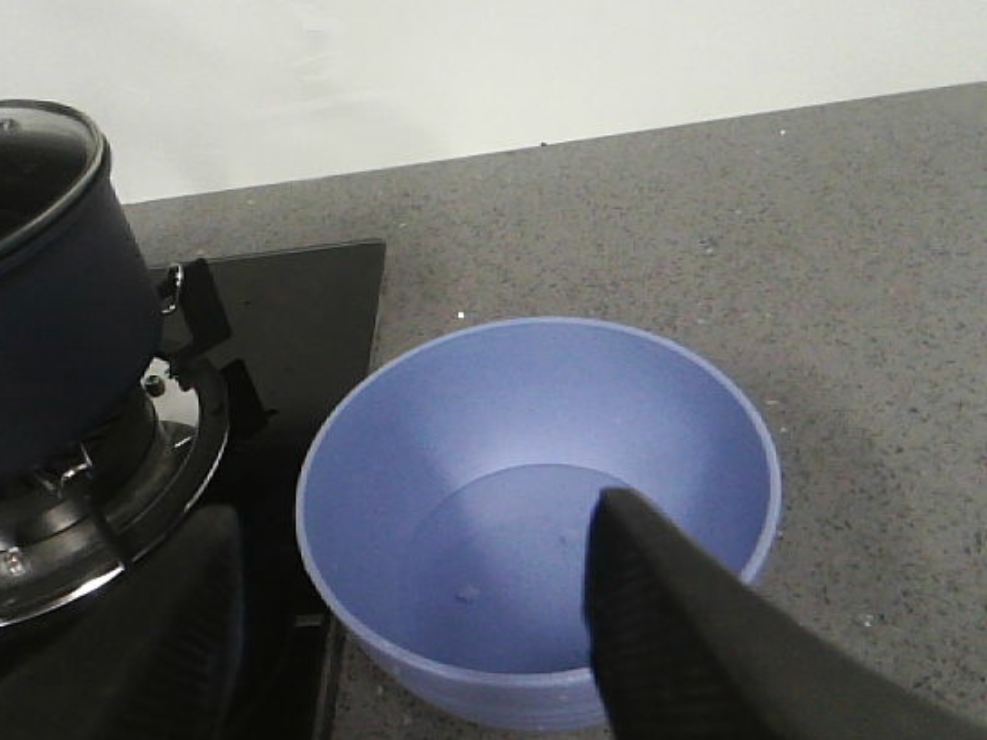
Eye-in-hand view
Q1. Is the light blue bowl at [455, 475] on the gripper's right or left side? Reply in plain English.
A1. Relative to the end effector, the light blue bowl at [455, 475] falls on the right.

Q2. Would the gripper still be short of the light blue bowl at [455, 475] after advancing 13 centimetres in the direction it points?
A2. yes

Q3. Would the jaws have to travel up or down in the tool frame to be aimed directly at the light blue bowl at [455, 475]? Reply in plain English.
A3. To aim directly at the light blue bowl at [455, 475], the end effector must shift, in its own frame, down.

